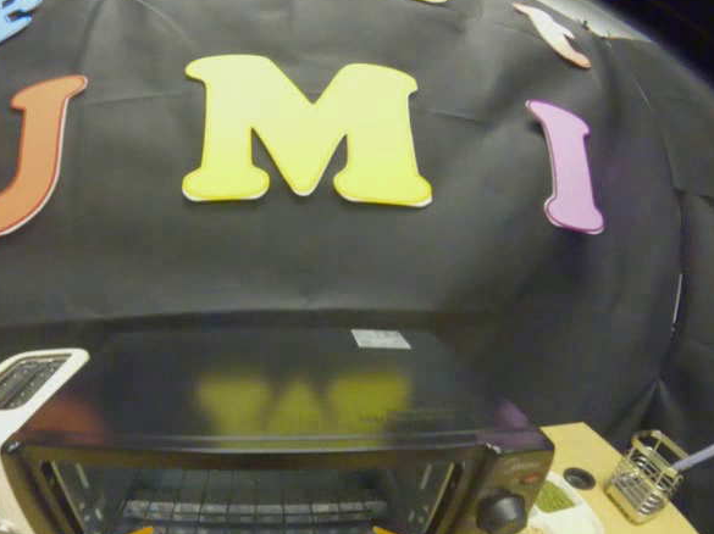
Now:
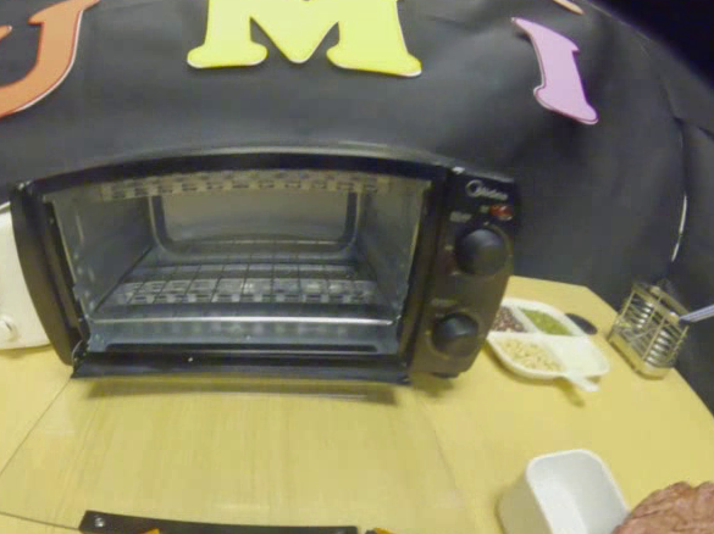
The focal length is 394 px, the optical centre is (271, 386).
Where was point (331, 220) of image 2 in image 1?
hidden
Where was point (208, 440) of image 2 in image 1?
out of view
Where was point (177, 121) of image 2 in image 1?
[172, 272]
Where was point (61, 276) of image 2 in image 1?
[69, 528]
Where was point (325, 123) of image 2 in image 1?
[329, 278]
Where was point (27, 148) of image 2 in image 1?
[12, 283]
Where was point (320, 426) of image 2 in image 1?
out of view
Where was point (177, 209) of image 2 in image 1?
hidden
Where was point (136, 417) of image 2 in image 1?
out of view
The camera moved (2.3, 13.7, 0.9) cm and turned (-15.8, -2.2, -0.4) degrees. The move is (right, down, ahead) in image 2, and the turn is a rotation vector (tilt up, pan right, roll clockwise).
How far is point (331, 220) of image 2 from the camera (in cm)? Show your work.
Match in image 1: hidden, so can't triangulate
Depth by eye ≈ 42.9 cm
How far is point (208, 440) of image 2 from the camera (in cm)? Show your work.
Match in image 1: out of view, so can't triangulate
Depth by eye ≈ 26.8 cm
